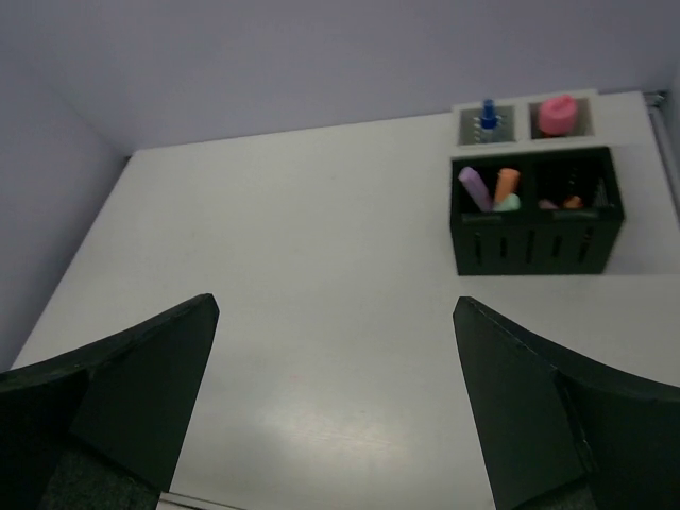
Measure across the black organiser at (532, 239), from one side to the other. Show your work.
Real size ≈ 15.9 cm
Opposite edges: (532, 153), (541, 273)
Size in pixels = sqrt((541 - 532)^2 + (273 - 153)^2) = 120 px
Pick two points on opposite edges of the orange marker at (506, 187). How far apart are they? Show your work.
Real size ≈ 3.8 cm
Opposite edges: (504, 199), (510, 169)
Size in pixels = sqrt((510 - 504)^2 + (199 - 169)^2) = 31 px
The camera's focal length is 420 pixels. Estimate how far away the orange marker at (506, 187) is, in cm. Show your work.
Depth = focal length * real size / size in pixels = 420 * 3.8 / 31 = 51.5 cm
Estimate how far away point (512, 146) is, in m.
0.53
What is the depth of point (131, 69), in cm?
84.8
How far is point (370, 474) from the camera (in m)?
0.51
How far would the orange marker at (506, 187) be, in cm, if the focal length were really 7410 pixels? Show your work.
Depth = focal length * real size / size in pixels = 7410 * 3.8 / 31 = 908.3 cm
